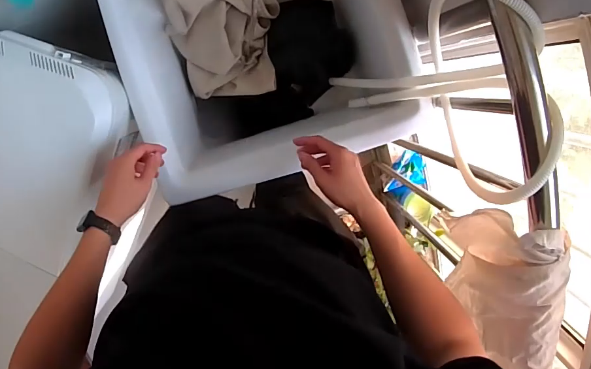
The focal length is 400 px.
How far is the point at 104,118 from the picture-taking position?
58.2 centimetres

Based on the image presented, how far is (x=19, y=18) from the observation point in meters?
0.70

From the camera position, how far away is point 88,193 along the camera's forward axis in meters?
0.59

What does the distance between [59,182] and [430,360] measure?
613mm

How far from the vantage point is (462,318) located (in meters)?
0.44

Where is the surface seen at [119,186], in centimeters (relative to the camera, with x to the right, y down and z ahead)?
(-24.5, 0.4, 52.5)

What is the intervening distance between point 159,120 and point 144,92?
58 millimetres

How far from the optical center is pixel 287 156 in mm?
742

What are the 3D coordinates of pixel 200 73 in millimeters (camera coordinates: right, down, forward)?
(-203, -244, 838)

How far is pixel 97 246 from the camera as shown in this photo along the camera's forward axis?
18.25 inches

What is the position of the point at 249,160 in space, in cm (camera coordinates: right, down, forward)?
(-8.4, -4.5, 74.4)

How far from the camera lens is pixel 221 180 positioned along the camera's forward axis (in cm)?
71.6

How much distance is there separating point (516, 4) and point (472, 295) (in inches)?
17.12

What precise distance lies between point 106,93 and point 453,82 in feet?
1.87

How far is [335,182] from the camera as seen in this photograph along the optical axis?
0.57 meters

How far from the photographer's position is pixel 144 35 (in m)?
0.70

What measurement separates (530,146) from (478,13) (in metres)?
0.20
